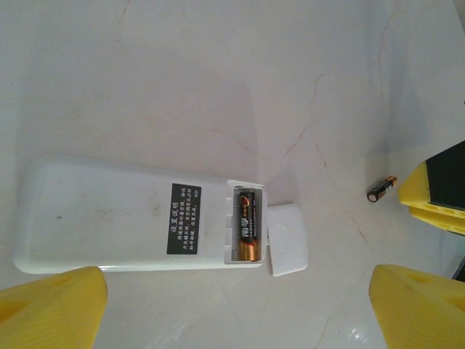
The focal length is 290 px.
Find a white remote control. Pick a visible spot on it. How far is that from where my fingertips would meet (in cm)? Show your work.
Where the fingertips would meet: pixel (237, 280), depth: about 9.4 cm
White remote control: pixel (124, 215), depth: about 13.8 cm
Ahead = object depth - fingertip depth = 13.8 - 9.4 = 4.4 cm
Right of the fingertips: about -5.4 cm
Down from the fingertips: about -1.5 cm
Total distance = sqrt(ahead^2 + right^2 + down^2) = sqrt(4.4^2 + (-5.4)^2 + (-1.5)^2) = 7.1 cm
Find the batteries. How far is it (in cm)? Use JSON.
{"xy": [249, 221], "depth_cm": 17.9}
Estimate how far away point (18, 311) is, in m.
0.068
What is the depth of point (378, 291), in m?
0.090
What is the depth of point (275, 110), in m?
0.226
